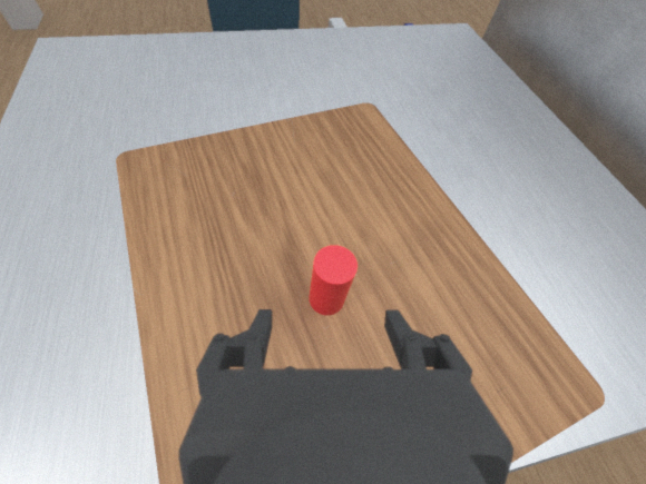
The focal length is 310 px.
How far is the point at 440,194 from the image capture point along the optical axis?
40.7 cm

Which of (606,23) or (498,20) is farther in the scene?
(498,20)

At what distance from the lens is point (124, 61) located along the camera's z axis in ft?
1.66

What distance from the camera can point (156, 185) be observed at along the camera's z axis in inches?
14.72

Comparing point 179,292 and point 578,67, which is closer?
point 179,292

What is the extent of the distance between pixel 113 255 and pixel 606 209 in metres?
0.60

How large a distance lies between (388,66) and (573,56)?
31.0cm

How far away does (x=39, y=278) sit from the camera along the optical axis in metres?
0.30

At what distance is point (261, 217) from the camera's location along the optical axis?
1.188ft

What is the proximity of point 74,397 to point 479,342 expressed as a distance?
1.180 feet

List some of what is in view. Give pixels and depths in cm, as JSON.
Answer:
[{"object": "cylinder", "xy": [331, 278], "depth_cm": 24.7}]

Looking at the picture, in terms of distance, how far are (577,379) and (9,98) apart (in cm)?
265.9

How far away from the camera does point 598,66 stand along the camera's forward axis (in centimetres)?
51.3

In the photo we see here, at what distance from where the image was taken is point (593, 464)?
1.05 metres

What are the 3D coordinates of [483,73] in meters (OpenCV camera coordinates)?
(0.289, -0.303, 0.576)

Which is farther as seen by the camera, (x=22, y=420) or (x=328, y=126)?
(x=328, y=126)

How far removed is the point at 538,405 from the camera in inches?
11.03

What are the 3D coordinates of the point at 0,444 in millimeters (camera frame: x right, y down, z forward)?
(-244, 153, 229)
